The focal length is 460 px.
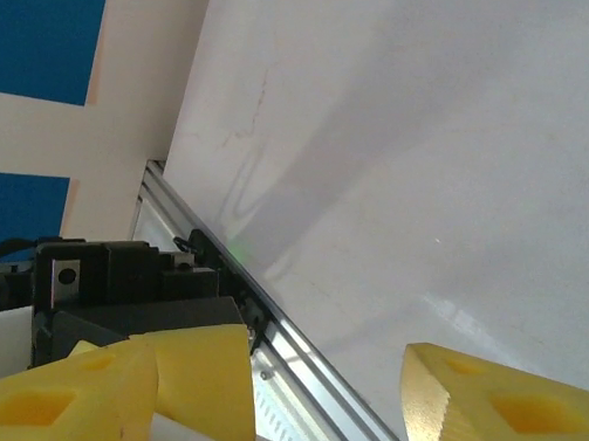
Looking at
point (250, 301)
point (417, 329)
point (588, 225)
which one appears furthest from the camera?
point (250, 301)

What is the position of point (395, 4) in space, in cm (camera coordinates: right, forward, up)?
(9.1, 40.9, 19.6)

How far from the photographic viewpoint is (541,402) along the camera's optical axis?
0.07 meters

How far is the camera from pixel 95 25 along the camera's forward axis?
0.64 meters

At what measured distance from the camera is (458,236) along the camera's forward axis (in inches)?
14.33

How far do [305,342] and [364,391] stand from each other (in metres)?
0.09

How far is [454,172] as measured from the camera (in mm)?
366

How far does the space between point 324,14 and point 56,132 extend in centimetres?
45.7

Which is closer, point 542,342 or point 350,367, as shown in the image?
point 542,342

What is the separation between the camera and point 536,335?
321mm

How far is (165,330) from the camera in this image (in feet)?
0.42

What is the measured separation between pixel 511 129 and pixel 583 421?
0.31m

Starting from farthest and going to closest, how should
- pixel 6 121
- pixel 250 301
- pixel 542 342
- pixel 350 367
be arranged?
pixel 6 121 > pixel 250 301 > pixel 350 367 > pixel 542 342

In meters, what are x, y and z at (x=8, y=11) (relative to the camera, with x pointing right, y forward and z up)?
(-0.376, 0.567, 0.276)

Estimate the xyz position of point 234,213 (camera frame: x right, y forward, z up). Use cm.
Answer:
(-7.8, 59.5, 0.9)

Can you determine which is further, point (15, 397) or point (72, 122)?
point (72, 122)

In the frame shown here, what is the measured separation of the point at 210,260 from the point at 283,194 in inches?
6.24

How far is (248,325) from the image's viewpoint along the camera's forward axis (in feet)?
1.82

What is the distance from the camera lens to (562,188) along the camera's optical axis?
30.9 centimetres

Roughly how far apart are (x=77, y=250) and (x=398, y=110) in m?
0.32

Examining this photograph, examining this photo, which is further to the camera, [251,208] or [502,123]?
[251,208]

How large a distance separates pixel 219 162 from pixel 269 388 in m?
0.30

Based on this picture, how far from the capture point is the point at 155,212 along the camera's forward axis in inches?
30.39
